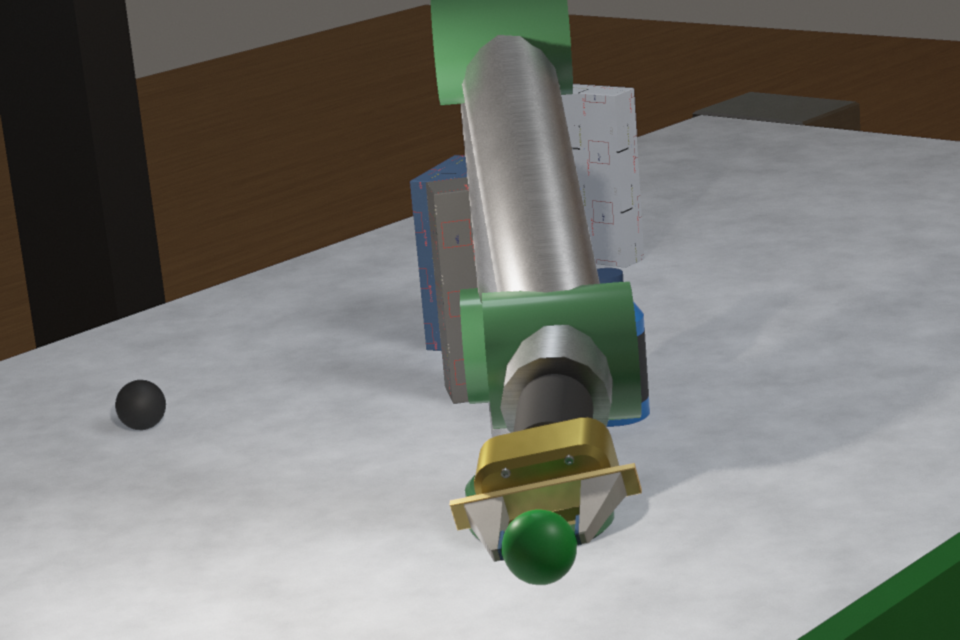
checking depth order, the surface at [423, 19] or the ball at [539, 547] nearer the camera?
the ball at [539, 547]
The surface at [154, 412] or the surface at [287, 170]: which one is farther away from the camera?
the surface at [287, 170]
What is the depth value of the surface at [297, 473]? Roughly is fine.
1.7m
